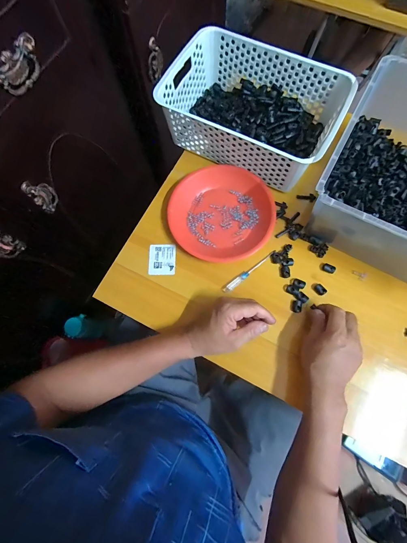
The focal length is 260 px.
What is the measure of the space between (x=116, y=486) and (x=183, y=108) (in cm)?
62.5

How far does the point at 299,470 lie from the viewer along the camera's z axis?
343 millimetres

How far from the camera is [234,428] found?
0.506m

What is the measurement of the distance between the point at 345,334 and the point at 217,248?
0.248 meters

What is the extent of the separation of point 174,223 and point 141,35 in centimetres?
34.3

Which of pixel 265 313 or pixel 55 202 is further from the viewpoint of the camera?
pixel 55 202

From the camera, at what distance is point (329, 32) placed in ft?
3.219

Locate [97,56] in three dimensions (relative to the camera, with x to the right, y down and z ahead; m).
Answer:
(-0.195, -0.395, 0.479)

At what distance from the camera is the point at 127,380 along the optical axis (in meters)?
0.396

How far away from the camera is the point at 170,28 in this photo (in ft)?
1.720

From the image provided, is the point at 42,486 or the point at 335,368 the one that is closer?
the point at 42,486

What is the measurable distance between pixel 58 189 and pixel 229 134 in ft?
1.178

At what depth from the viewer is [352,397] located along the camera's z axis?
580 mm

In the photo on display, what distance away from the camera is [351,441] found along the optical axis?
0.583 meters

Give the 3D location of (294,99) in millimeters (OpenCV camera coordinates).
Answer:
(180, -339, 514)

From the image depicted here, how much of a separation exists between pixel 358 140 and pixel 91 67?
1.674ft

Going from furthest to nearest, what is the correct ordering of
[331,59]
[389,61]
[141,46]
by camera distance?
[331,59] > [141,46] > [389,61]

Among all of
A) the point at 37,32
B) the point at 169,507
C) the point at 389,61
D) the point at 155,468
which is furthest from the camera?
the point at 389,61

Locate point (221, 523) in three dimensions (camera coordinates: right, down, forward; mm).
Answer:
(18, 262, 271)

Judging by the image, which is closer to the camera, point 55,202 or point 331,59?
point 55,202

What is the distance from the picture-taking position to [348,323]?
389 mm

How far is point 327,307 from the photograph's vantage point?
416 millimetres

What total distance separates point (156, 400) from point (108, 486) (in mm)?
191
